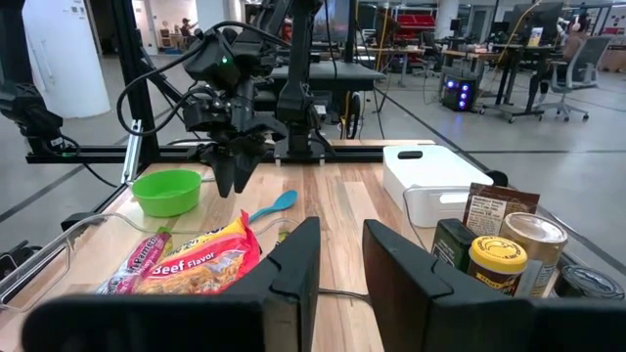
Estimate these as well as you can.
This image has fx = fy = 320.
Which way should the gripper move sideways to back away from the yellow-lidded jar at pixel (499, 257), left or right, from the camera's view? left
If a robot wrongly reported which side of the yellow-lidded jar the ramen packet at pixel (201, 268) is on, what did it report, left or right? right
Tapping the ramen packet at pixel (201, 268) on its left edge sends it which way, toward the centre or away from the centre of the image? toward the centre
